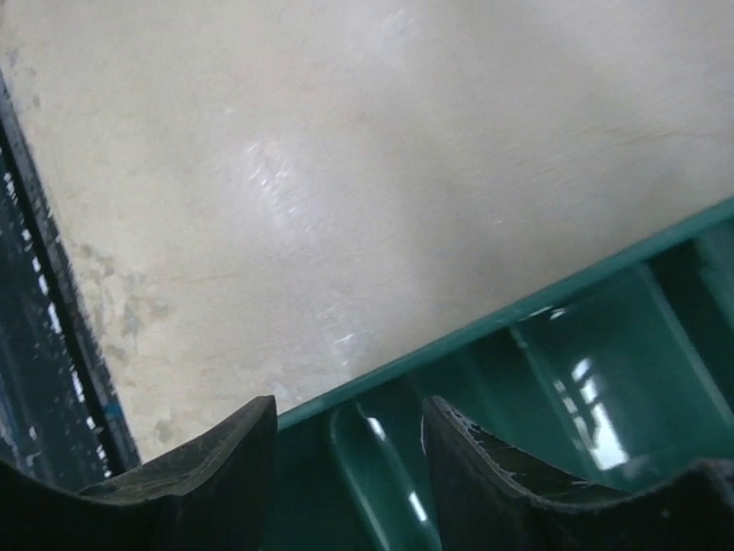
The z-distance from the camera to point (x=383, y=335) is 25 cm.
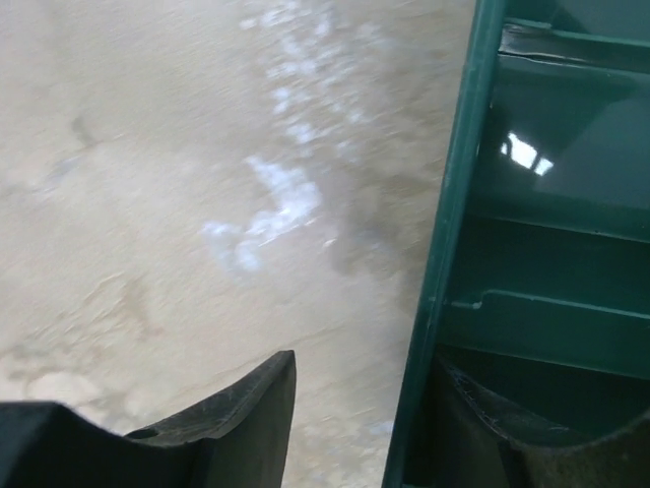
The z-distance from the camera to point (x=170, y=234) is 20 cm.
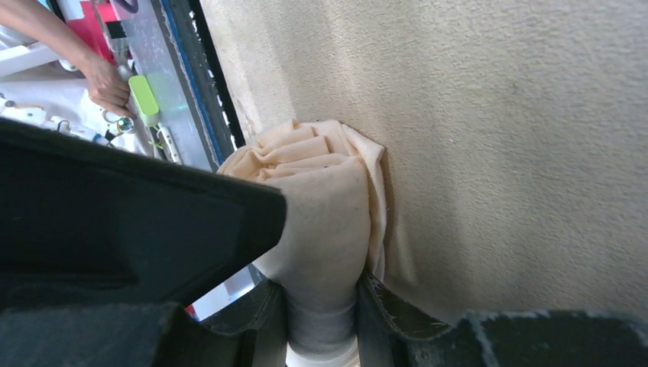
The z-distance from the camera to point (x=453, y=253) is 10 cm.
